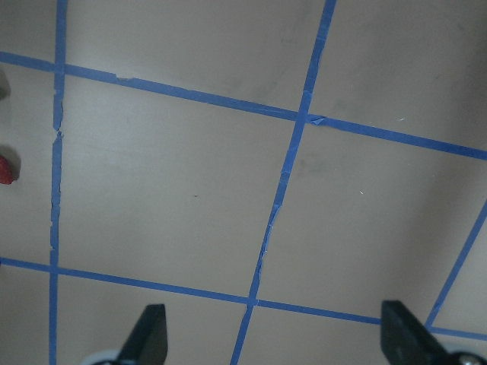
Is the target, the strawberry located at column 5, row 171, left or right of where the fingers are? Left
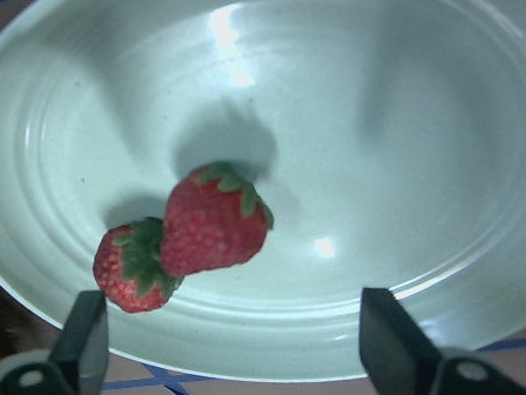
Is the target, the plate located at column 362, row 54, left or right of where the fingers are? Right
